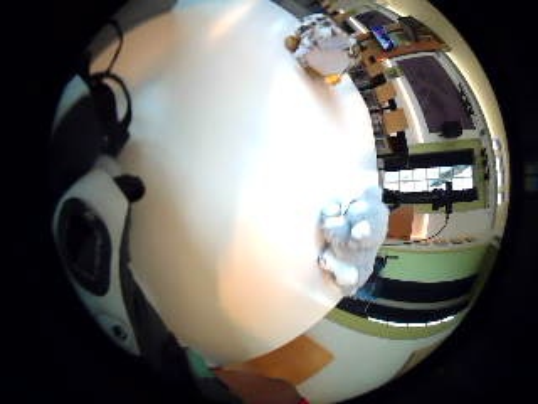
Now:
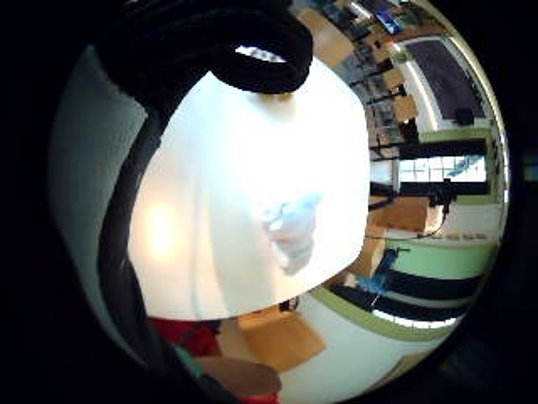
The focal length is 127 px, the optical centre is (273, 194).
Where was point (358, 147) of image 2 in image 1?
[368, 150]
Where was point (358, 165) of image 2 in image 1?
[369, 168]
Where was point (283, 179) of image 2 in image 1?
[333, 174]
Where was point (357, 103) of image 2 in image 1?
[362, 110]
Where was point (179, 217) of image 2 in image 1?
[215, 229]
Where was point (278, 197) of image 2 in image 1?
[330, 195]
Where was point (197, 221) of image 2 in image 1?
[248, 232]
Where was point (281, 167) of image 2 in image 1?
[331, 161]
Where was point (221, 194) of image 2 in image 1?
[282, 188]
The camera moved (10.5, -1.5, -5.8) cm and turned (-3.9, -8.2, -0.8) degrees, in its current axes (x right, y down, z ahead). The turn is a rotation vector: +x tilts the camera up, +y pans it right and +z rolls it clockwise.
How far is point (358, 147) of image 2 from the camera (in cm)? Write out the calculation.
Match in image 1: (368, 150)
Lens distortion: too large to triangulate
Depth by eye ~ 37.8 cm
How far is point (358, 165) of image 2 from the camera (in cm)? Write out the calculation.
Match in image 1: (369, 168)
Lens distortion: too large to triangulate
Depth by eye ~ 38.1 cm
